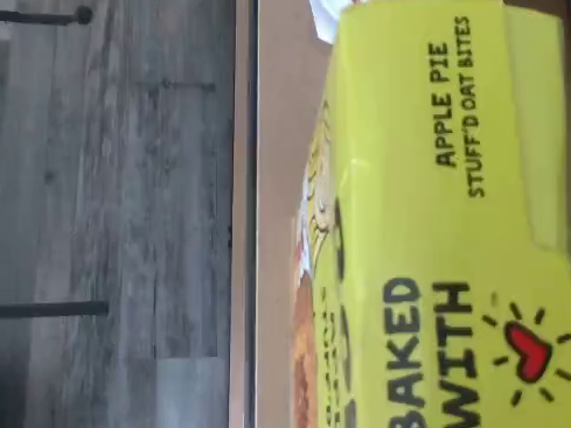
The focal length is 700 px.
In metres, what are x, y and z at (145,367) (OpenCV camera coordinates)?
(-0.194, 0.213, 0.968)

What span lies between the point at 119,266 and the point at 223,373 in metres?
0.21

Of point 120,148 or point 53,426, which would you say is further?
point 120,148

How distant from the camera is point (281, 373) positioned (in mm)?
277

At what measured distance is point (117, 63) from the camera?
110.4cm

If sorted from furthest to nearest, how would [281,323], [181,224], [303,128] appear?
[181,224] → [303,128] → [281,323]

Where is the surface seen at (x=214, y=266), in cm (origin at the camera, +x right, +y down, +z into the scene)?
(-10.4, 7.7, 102.2)

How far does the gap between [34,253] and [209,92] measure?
35.9cm

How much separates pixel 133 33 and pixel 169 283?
0.41 metres

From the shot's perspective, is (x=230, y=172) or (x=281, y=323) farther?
(x=230, y=172)

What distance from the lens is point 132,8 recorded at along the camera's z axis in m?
1.14

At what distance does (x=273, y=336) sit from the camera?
281mm

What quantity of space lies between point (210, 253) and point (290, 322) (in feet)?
2.47

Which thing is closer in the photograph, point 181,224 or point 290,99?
point 290,99

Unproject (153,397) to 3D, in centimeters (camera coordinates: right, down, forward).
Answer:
(-18.0, 25.0, 95.8)

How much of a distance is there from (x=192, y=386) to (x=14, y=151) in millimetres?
437

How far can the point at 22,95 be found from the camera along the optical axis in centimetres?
107.4

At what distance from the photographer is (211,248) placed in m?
1.03

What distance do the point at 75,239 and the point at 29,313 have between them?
11.9cm

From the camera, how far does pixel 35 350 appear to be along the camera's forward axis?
3.156ft

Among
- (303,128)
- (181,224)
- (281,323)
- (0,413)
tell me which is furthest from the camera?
(181,224)

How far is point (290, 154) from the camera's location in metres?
0.31

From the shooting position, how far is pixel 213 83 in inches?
43.74
